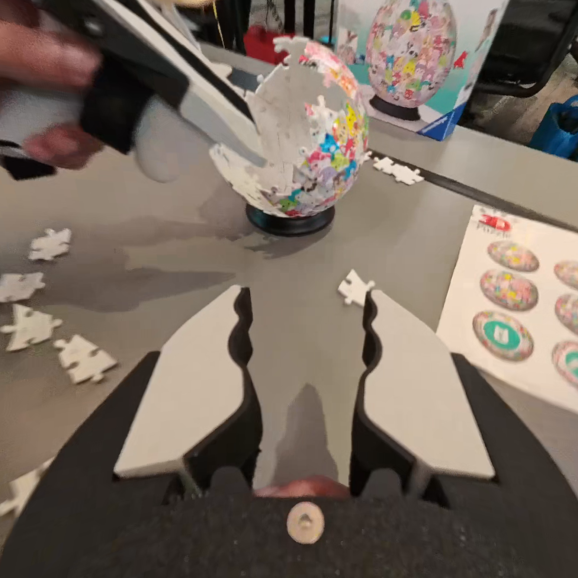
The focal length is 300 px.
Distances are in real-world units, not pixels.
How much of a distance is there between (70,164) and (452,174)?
37.9 centimetres

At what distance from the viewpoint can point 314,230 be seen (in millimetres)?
295

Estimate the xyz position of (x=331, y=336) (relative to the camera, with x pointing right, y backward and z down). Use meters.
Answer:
(0.032, -0.219, 0.036)

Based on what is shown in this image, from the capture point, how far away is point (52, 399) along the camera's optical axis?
0.627 ft

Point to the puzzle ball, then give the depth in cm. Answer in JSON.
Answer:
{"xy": [315, 140], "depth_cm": 21.3}

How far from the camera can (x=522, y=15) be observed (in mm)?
1171

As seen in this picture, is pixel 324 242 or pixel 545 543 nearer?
pixel 545 543

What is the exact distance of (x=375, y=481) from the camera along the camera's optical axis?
0.054 metres

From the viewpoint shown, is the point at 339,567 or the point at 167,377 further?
the point at 167,377

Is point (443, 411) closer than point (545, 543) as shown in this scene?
No

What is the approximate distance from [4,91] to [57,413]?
0.571ft

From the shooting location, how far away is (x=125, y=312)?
0.235 meters

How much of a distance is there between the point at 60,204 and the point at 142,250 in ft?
0.391

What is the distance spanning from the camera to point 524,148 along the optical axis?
417 millimetres

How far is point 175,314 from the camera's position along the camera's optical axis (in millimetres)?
234

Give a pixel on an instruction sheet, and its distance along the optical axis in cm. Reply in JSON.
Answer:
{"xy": [547, 314], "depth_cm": 22.8}

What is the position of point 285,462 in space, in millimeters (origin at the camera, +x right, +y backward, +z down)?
(-2, -163, 99)

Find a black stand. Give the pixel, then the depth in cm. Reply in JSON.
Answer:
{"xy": [290, 223], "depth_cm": 29.3}

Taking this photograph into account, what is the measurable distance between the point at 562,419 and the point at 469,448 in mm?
184

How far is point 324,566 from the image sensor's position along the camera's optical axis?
1.59 inches
